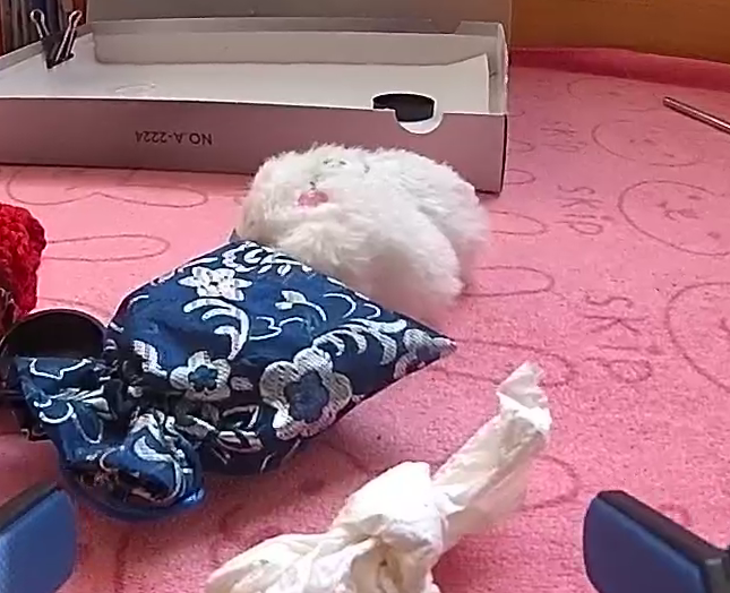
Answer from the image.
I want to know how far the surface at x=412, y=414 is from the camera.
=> 223 millimetres
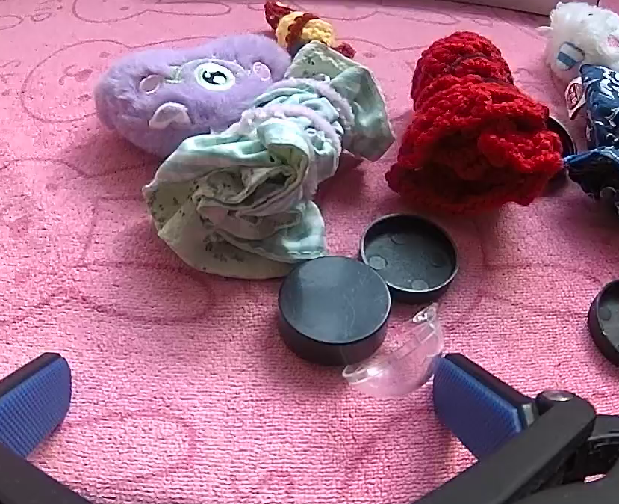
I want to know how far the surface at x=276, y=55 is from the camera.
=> 217 millimetres
